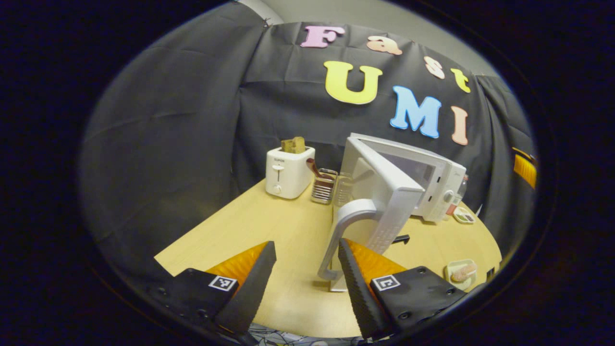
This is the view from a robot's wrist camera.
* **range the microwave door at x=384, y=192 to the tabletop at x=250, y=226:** 384 millimeters.
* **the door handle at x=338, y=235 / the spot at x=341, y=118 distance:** 834 millimeters.
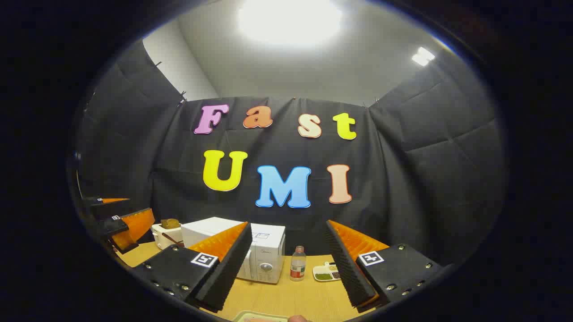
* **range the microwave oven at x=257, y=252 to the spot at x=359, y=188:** 761 millimeters.
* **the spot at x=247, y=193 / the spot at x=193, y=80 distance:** 2320 millimeters.
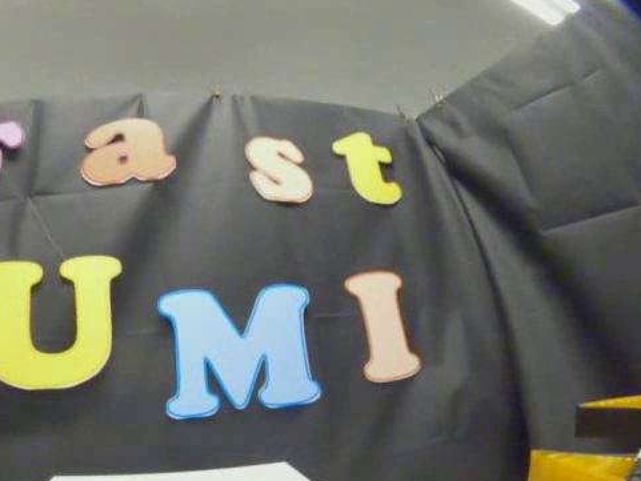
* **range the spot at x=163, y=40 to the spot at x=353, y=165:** 1676 millimeters.
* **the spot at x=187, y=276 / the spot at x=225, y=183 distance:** 348 millimeters.
